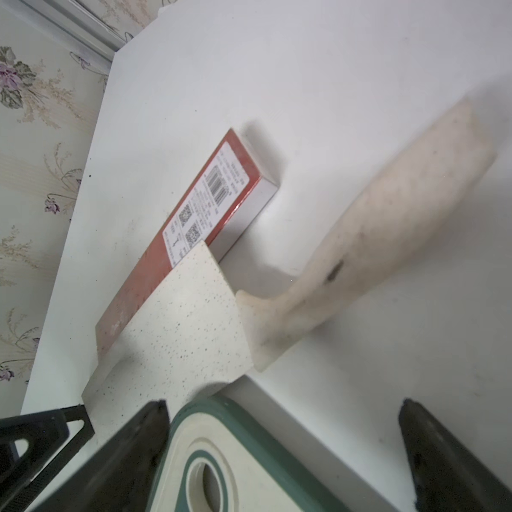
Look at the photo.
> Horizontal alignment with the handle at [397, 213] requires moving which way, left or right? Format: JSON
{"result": "right"}
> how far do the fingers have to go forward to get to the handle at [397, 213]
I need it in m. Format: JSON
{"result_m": 0.037}
